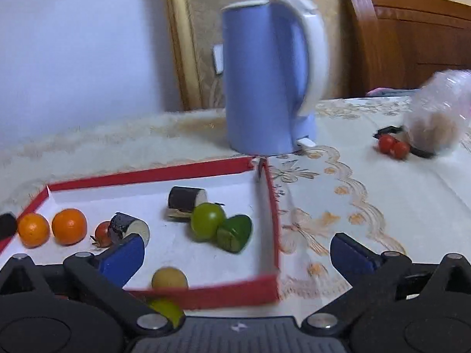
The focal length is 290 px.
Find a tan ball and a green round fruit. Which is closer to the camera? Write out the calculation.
Tan ball: pixel (170, 279), depth ≈ 21.0 cm
Green round fruit: pixel (207, 219), depth ≈ 27.2 cm
Comparison: 21.0 < 27.2
Answer: tan ball
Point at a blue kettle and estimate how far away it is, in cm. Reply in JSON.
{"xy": [271, 75], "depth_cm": 39.3}
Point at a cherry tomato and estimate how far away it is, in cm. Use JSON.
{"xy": [102, 233], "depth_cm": 27.4}
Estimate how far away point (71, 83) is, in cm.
93.5
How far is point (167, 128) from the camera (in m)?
0.624
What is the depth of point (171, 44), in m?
0.869
